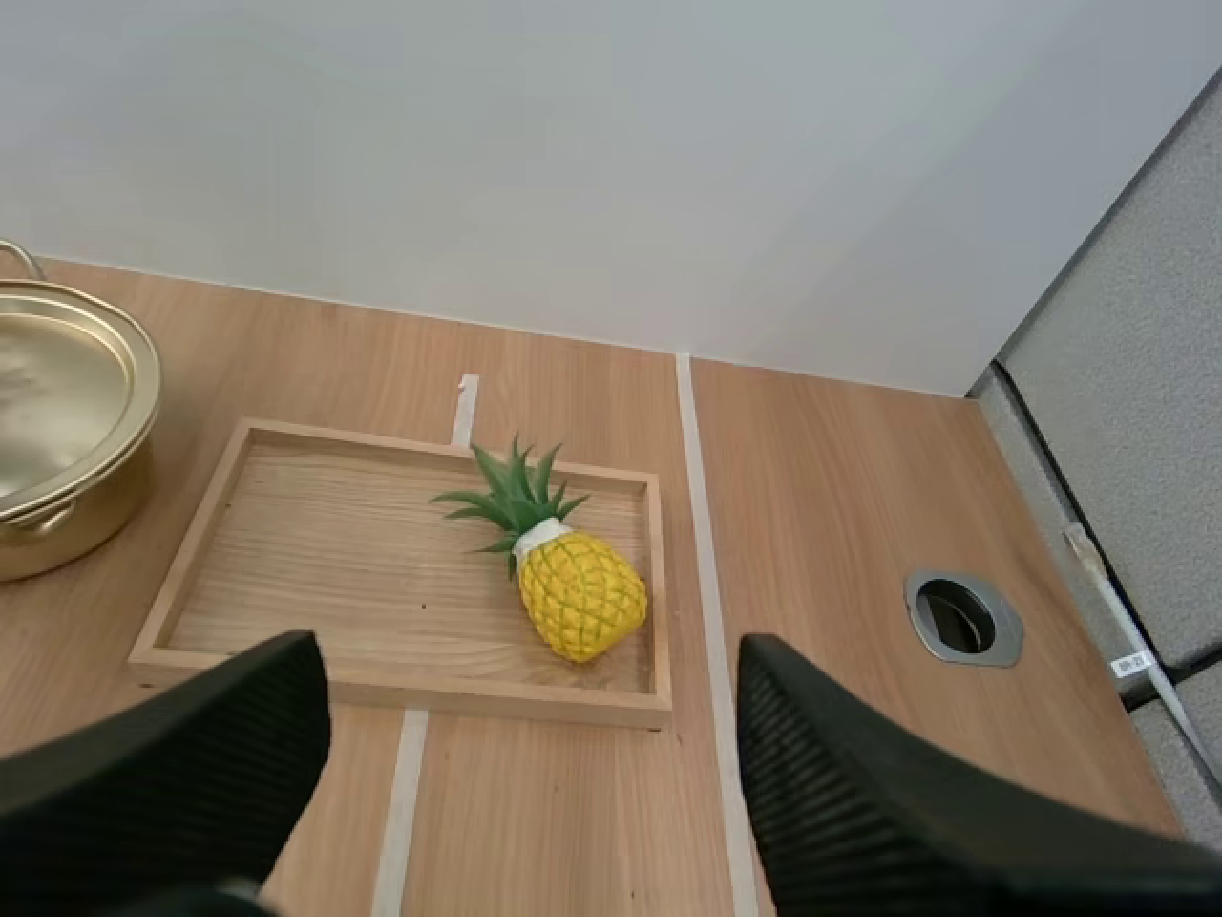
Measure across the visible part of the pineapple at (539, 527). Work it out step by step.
Actual span ≈ 13.2 cm
Endpoints: (472, 445), (625, 634)
Span in the image = √((625 − 472)² + (634 − 445)²) = 243 px
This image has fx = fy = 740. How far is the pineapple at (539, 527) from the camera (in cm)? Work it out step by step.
Depth = focal length × actual span / span in the image = 740 × 13.2 / 243 = 40.2 cm
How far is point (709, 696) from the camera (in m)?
0.41
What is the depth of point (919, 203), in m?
0.51
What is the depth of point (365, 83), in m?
0.44
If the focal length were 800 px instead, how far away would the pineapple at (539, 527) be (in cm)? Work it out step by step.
Depth = focal length × actual span / span in the image = 800 × 13.2 / 243 = 43.5 cm
